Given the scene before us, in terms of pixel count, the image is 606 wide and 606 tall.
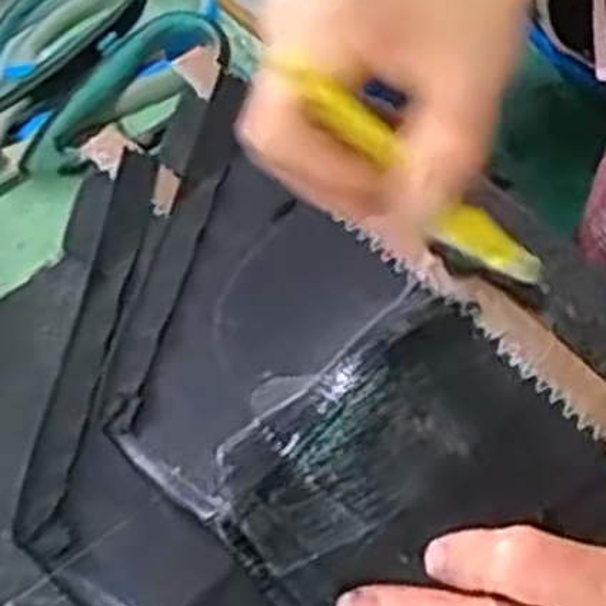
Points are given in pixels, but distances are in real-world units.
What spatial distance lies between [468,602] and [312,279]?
0.419ft

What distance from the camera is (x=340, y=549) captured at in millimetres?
316

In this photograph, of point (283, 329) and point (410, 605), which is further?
point (283, 329)

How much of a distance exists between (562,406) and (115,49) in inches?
9.25

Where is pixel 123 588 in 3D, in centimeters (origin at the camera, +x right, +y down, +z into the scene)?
(-5.3, 8.4, 31.7)

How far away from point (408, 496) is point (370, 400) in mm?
32

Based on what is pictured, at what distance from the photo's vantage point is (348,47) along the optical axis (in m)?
0.281

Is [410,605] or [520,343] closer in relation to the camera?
[410,605]

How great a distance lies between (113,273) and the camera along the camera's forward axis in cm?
37.7

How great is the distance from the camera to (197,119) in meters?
0.402

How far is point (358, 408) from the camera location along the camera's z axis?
0.328 m

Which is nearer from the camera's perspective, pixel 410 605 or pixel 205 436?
pixel 410 605

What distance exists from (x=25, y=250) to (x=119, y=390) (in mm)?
103

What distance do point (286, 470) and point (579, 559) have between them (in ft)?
0.301

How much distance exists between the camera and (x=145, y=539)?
0.321 metres

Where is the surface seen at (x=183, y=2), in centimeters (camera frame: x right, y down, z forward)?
(-5.4, -13.7, 48.2)

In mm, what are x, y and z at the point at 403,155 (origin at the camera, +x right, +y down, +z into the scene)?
(27, -39, 278)

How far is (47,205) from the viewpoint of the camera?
1.409 feet

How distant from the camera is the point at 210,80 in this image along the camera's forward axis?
1.351ft

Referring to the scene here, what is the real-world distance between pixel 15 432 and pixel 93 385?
1.18 inches

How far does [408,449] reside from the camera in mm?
330
